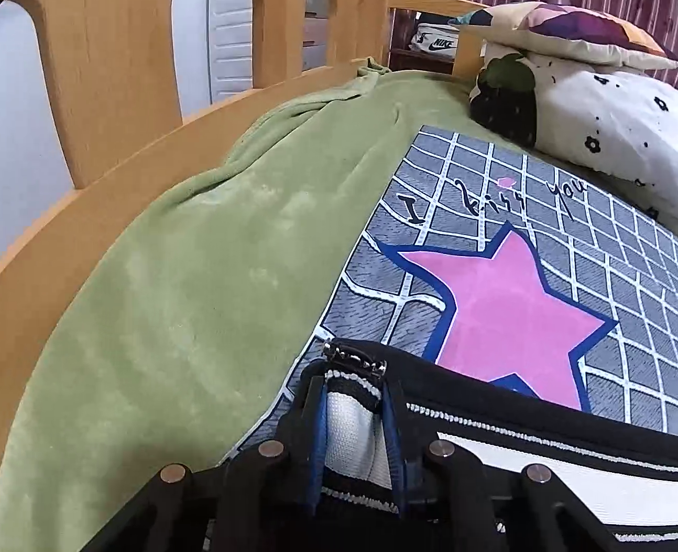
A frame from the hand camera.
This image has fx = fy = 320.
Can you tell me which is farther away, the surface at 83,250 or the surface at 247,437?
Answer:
the surface at 83,250
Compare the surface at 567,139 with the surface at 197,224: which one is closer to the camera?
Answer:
the surface at 197,224
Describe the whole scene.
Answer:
A gripper holds the edge of a black and white striped fabric item over a bed with a wooden frame. The bed has a soft green cover and a gray grid-patterned piece with a pink star and the words "I kiss you" on it. Pillows are piled at the far end, and a shelf holding a Nike box or bag is visible behind the bed frame.
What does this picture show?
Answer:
It shows a black gripper pinching a black and white striped piece of fabric above a wooden-framed bed with a green cover and pillows.
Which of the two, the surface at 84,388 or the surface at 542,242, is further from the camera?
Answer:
the surface at 542,242
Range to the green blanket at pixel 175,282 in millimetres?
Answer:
176 millimeters
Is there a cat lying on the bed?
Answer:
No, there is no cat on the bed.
